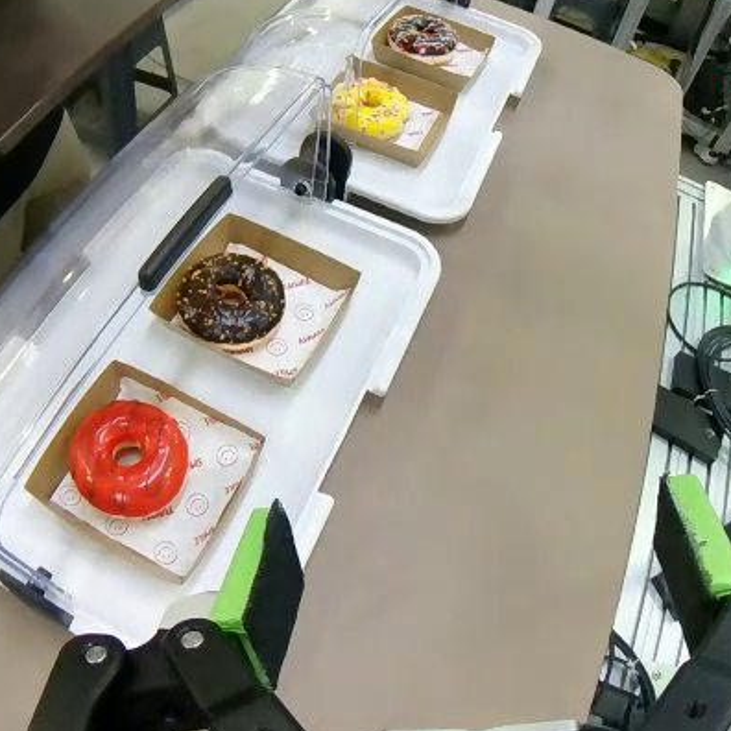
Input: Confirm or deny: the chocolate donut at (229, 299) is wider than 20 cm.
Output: no
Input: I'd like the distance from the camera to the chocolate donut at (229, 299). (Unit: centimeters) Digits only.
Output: 55.6
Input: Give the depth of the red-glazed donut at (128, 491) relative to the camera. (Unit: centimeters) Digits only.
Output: 43.6
